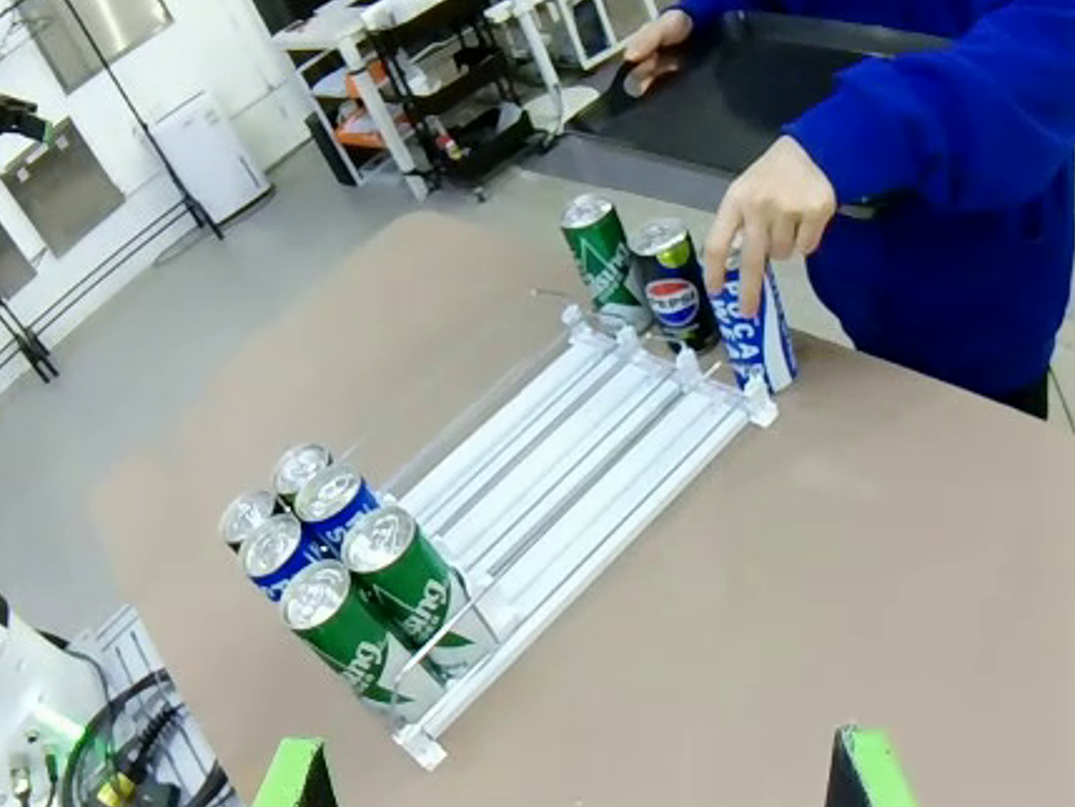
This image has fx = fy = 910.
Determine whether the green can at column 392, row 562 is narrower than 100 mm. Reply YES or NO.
YES

